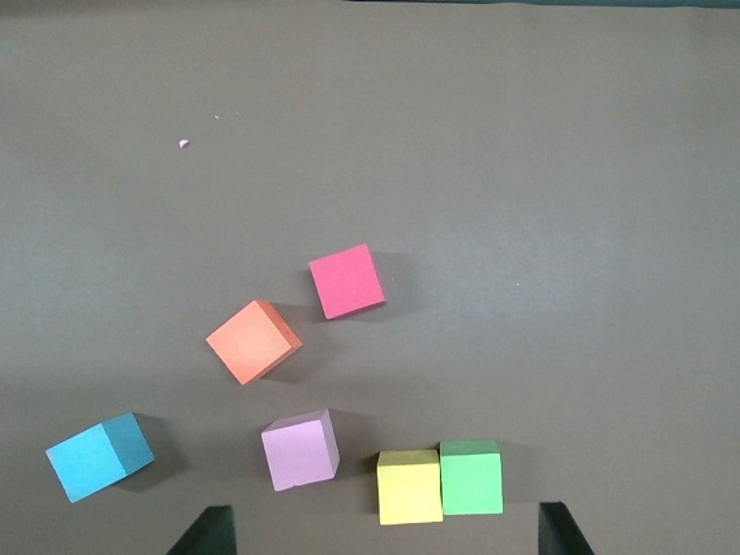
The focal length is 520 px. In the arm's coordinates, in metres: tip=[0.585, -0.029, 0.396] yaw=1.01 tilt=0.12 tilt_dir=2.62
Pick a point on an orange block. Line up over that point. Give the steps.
Orange block: pixel (254, 340)
Going straight down, the gripper lands at: (410, 378)
Error right in the image: about -0.149 m
Error up in the image: about 0.044 m
Image right, in the arm's axes = (cos(yaw), sin(yaw)) = (cos(1.01), sin(1.01)) = (0.532, 0.847)
Image up, in the arm's axes = (-sin(yaw), cos(yaw)) = (-0.847, 0.532)
Move = error right * image right + error up * image up = -0.149 * (0.532, 0.847) + 0.044 * (-0.847, 0.532) = (-0.117, -0.103) m
Target = tip + move = (0.585, -0.029) + (-0.117, -0.103) = (0.468, -0.132) m
Distance to move = sqrt((-0.117)^2 + (-0.103)^2) = 0.156 m
Already lined up (within 0.02 m)? 0.156 >= 0.02, so no
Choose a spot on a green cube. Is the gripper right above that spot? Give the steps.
Green cube: pixel (470, 463)
Going straight down, the gripper lands at: (410, 378)
Error right in the image: about 0.059 m
Error up in the image: about -0.079 m
Image right, in the arm's axes = (cos(yaw), sin(yaw)) = (cos(1.01), sin(1.01)) = (0.532, 0.847)
Image up, in the arm's axes = (-sin(yaw), cos(yaw)) = (-0.847, 0.532)
Move = error right * image right + error up * image up = 0.059 * (0.532, 0.847) + (-0.079) * (-0.847, 0.532) = (0.098, 0.008) m
Target = tip + move = (0.585, -0.029) + (0.098, 0.008) = (0.683, -0.021) m
Distance to move = sqrt(0.098^2 + 0.008^2) = 0.098 m
Lined up (within 0.02 m)? 0.098 >= 0.02, so no
